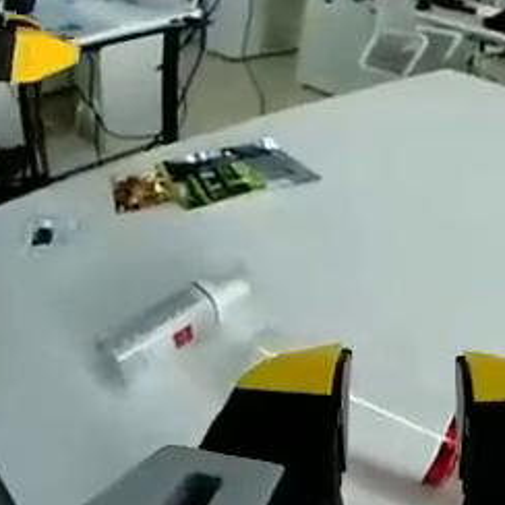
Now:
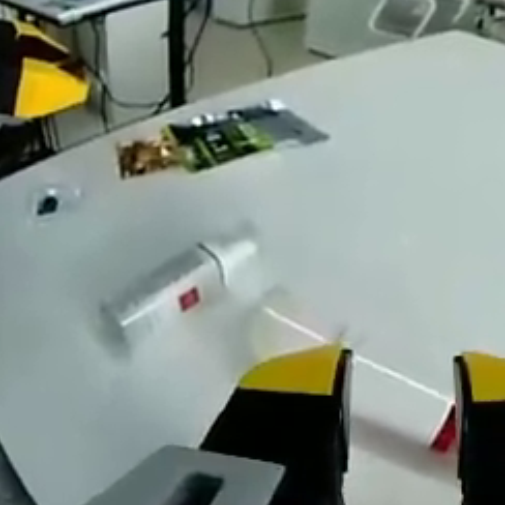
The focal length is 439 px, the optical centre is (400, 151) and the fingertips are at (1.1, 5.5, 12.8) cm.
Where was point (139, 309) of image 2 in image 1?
[135, 345]
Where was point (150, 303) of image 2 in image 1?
[145, 340]
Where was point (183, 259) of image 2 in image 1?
[177, 298]
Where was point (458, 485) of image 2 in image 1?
[456, 499]
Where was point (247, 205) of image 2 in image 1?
[240, 245]
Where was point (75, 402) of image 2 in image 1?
[71, 432]
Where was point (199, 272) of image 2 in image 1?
[194, 310]
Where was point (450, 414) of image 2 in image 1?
[442, 443]
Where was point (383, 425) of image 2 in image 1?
[376, 462]
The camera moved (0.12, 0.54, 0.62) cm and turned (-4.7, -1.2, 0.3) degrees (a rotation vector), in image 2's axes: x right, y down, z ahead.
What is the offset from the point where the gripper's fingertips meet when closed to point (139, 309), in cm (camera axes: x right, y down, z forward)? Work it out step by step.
In image 1: (135, 345)
Lens distortion: too large to triangulate
Estimated depth ≈ 20.9 cm
Right of the camera ≈ -15.1 cm
Down from the camera ≈ 9.1 cm
From the fingertips = (right, down, depth) - fingertips = (-15.1, 9.1, 20.9) - (1.1, 5.5, 12.8) = (-16.2, 3.6, 8.1) cm
Between the fingers? no
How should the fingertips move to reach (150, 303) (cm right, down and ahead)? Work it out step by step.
In image 1: (145, 340)
Lens distortion: too large to triangulate
Estimated depth ≈ 21.6 cm
Right of the camera ≈ -14.7 cm
Down from the camera ≈ 8.9 cm
From the fingertips = (right, down, depth) - fingertips = (-14.7, 8.9, 21.6) - (1.1, 5.5, 12.8) = (-15.8, 3.4, 8.8) cm
Between the fingers? no
